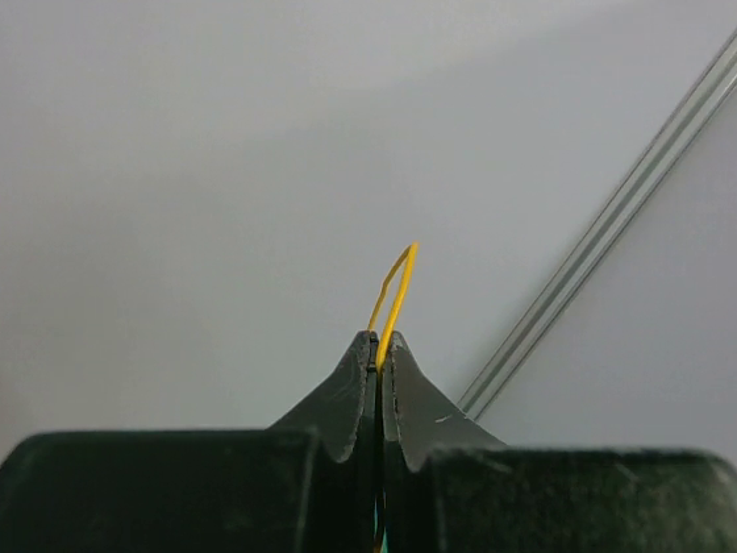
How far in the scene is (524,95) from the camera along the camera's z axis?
0.449 meters

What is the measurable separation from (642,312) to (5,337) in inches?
25.07

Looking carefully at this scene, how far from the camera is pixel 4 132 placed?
24.9cm

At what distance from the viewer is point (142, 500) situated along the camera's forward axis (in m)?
0.032

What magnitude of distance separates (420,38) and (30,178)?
0.839 ft

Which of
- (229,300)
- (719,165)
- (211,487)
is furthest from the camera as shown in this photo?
(719,165)

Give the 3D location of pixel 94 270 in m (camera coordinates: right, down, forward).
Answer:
(-0.168, -0.004, 0.315)

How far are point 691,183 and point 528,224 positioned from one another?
8.59 inches

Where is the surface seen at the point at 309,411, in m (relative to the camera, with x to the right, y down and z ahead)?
(-0.010, 0.023, 0.088)

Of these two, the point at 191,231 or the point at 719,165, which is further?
the point at 719,165

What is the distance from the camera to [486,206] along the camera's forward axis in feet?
1.667

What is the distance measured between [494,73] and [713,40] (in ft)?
1.132

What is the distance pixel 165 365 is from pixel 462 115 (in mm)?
307

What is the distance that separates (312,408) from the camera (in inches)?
3.49

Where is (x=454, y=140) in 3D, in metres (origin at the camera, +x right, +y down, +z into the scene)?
(0.073, -0.114, 0.431)

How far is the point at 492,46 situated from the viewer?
396 mm

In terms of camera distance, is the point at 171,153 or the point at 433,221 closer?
the point at 171,153

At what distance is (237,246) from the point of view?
36.6cm

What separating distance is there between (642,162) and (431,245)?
0.323 meters

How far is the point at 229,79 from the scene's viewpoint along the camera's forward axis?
0.976ft

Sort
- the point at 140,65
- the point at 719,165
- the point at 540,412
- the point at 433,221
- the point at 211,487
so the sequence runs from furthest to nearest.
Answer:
the point at 540,412 → the point at 719,165 → the point at 433,221 → the point at 140,65 → the point at 211,487

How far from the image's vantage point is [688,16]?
519 mm

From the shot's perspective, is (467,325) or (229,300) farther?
(467,325)
